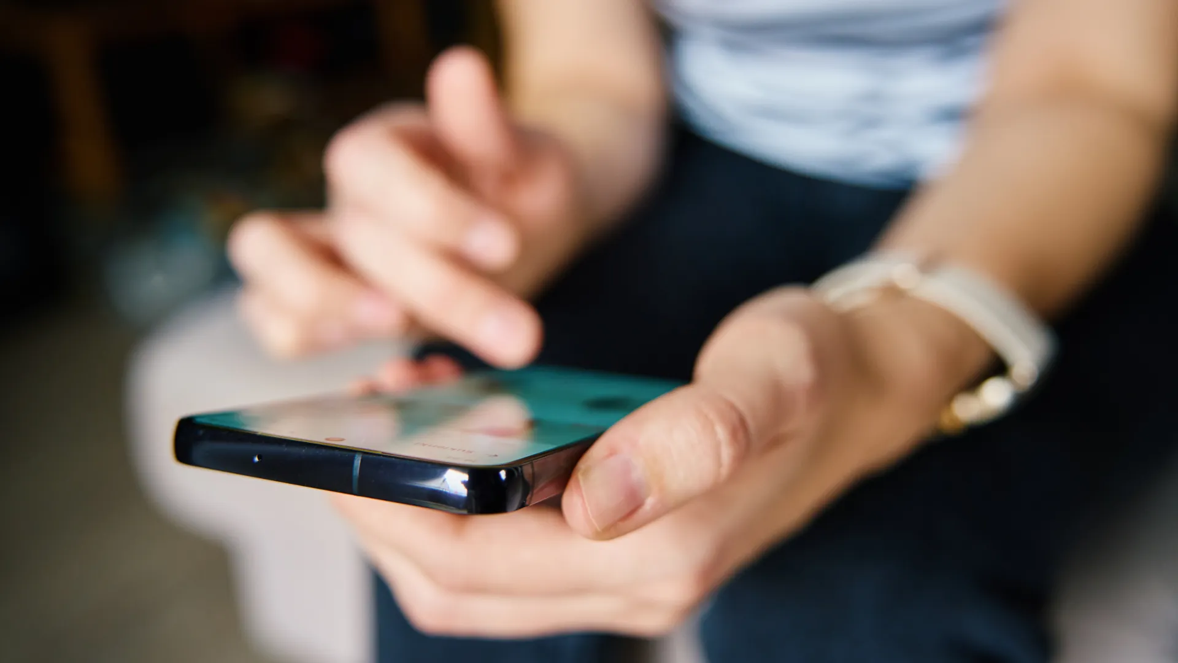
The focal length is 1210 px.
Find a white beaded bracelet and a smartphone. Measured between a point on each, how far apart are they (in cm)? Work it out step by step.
White beaded bracelet: pixel (971, 310), depth ≈ 32.3 cm
Smartphone: pixel (427, 438), depth ≈ 23.9 cm
Offset across the image ≈ 13.7 cm
Depth offset = 32.3 - 23.9 = 8.4 cm
Distance = √(offset across the image² + depth offset²) = √(13.7² + 8.4²) = 16.1 cm
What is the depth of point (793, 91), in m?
0.419
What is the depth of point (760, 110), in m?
0.428
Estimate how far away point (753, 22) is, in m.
0.409
